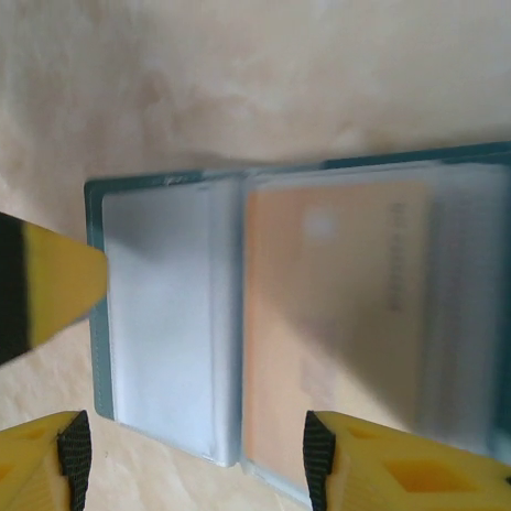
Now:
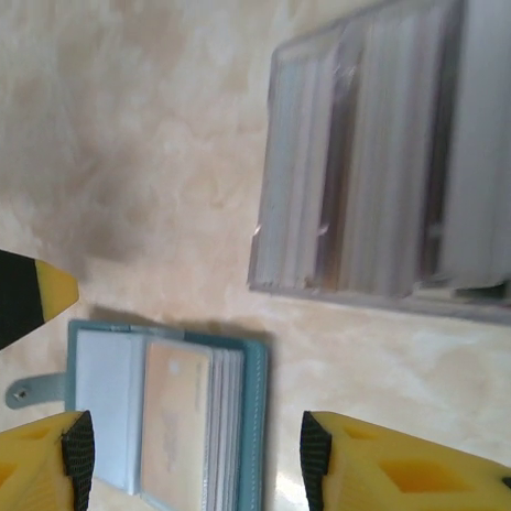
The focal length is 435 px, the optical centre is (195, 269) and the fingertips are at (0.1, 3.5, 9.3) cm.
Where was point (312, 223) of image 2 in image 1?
out of view
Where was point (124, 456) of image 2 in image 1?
[209, 401]
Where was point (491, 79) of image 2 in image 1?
out of view
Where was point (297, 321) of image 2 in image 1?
out of view
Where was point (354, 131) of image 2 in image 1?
out of view
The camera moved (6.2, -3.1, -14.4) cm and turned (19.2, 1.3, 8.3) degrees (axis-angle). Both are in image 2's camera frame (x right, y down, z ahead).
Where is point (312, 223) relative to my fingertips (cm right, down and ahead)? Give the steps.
Match in image 1: out of view, so can't triangulate
Depth ≈ 15.1 cm
Right of the camera = (x - centre x) * depth / focal length = (312 - 195) * 15.1 / 435 = 4.1 cm
Down from the camera = (y - centre y) * depth / focal length = (223 - 269) * 15.1 / 435 = -1.6 cm
From the fingertips = (right, down, depth) - fingertips = (4.1, -1.6, 15.1) - (0.1, 3.5, 9.3) = (4.0, -5.1, 5.8) cm
Is that point where the fingertips would close? no
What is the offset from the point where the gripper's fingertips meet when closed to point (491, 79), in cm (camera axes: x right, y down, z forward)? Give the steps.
Match in image 1: out of view, so can't triangulate
Depth ≈ 10.0 cm
Right of the camera = (x - centre x) * depth / focal length = (491 - 195) * 10.0 / 435 = 6.8 cm
Down from the camera = (y - centre y) * depth / focal length = (79 - 269) * 10.0 / 435 = -4.4 cm
From the fingertips = (right, down, depth) - fingertips = (6.8, -4.4, 10.0) - (0.1, 3.5, 9.3) = (6.7, -7.9, 0.7) cm
Is that point where the fingertips would close? no
